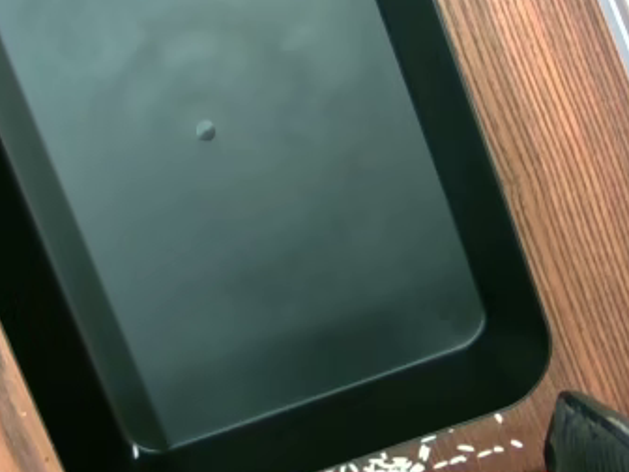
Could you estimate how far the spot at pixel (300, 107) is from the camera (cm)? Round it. 25 centimetres
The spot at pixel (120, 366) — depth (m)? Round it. 0.26 metres
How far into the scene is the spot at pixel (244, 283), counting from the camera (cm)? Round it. 26 centimetres
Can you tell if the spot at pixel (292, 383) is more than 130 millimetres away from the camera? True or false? true
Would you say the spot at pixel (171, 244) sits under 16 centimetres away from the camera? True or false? false
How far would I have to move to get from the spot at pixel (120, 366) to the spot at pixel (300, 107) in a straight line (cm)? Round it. 14 centimetres
